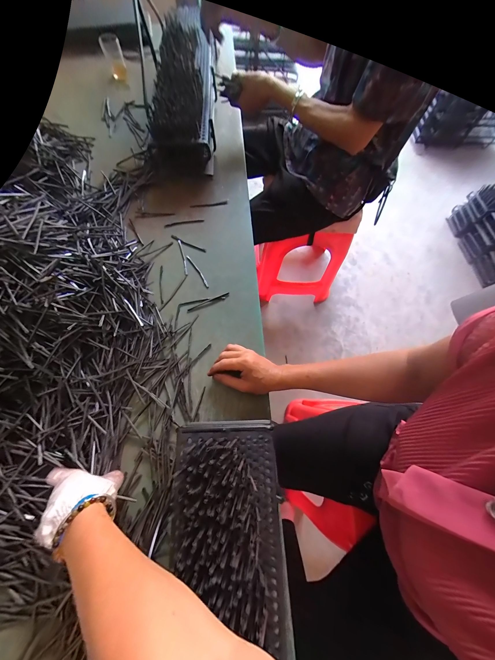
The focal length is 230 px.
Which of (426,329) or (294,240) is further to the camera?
(426,329)

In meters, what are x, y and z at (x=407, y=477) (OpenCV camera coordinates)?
(0.169, 0.157, 0.239)

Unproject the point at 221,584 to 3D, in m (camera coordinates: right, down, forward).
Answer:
(-0.029, 0.279, 0.247)

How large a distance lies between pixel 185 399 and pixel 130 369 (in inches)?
4.79

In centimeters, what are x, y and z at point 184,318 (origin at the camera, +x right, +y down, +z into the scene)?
(-13.3, -2.5, 47.8)

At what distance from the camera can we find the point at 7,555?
0.342 metres

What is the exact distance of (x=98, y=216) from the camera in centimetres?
53.5

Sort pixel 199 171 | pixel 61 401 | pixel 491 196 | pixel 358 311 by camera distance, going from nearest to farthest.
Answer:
1. pixel 61 401
2. pixel 199 171
3. pixel 358 311
4. pixel 491 196

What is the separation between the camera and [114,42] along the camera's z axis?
0.699m

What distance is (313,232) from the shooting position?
0.745m

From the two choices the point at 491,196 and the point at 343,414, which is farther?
the point at 491,196

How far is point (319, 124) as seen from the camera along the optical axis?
0.553m

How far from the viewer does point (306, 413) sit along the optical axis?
83.1 cm

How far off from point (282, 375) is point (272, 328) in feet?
2.463

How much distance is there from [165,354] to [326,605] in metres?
0.687

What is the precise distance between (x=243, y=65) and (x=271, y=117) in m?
1.375

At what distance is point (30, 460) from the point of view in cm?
37.5

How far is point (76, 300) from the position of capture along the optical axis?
43.4 cm

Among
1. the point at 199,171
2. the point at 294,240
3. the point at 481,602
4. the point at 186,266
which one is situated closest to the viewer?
the point at 481,602

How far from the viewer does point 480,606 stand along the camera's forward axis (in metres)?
0.168

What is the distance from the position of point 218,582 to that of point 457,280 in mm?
1806

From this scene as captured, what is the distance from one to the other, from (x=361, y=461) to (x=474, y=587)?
0.245m

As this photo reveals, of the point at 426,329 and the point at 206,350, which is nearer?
the point at 206,350
